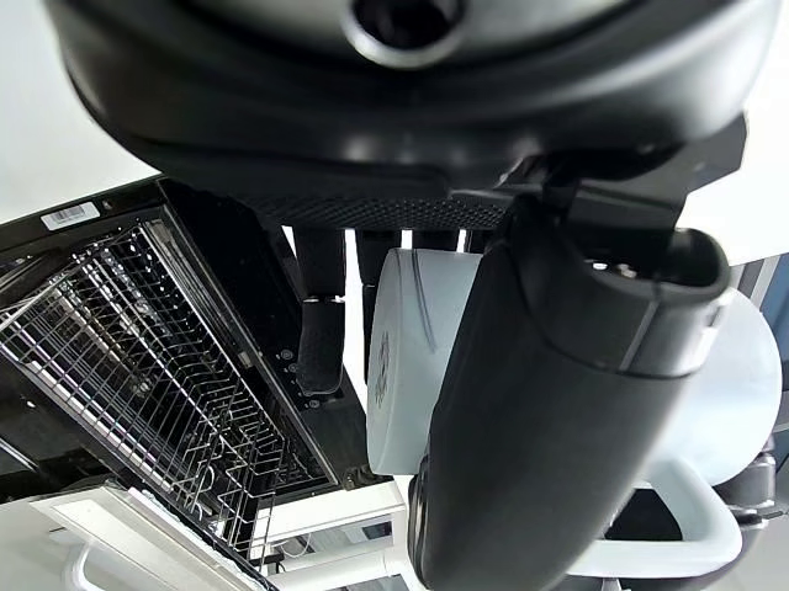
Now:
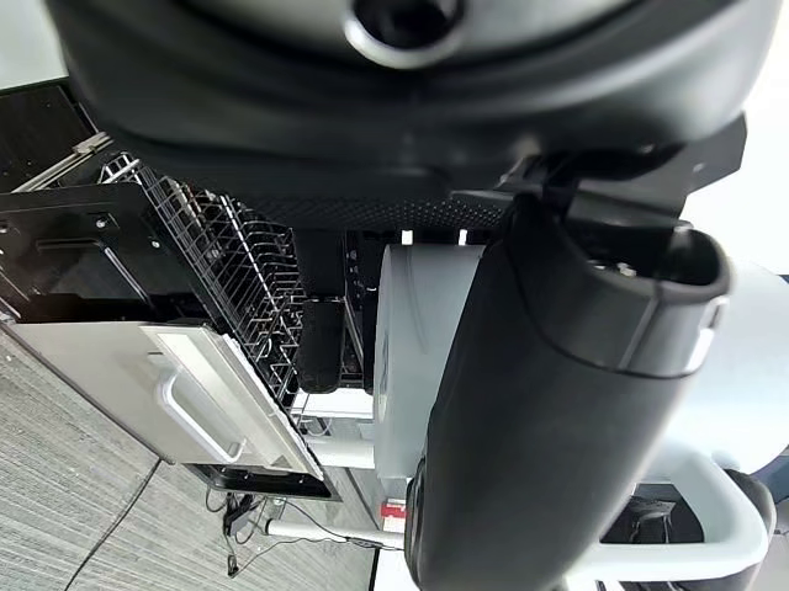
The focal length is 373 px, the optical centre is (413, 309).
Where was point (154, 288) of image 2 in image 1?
[42, 452]
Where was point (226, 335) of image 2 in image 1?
[133, 489]
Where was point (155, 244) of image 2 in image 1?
[31, 404]
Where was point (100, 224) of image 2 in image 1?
out of view
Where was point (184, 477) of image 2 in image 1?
out of view
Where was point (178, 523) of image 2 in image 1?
out of view
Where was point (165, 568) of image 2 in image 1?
out of view
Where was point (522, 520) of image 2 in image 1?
on the gripper
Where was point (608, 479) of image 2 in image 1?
on the gripper
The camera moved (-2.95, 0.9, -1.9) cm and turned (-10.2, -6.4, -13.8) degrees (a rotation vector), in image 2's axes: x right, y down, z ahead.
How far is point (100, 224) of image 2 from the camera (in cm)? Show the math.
In image 1: out of view, so can't triangulate
Depth by eye ≈ 30.3 cm
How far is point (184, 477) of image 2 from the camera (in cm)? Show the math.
In image 1: out of view, so can't triangulate
Depth by eye ≈ 113.0 cm
